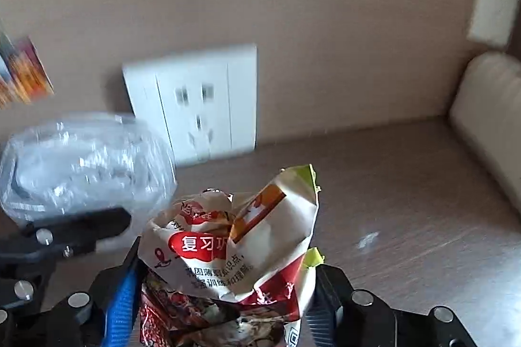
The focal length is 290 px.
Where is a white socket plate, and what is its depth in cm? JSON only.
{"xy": [193, 102], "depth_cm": 18.9}
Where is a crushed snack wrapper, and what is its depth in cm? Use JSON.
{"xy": [225, 278], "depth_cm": 7.5}
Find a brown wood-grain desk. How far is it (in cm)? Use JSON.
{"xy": [427, 259], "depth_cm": 15.0}
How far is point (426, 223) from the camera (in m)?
0.169
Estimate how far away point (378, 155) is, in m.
0.218
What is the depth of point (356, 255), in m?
0.161
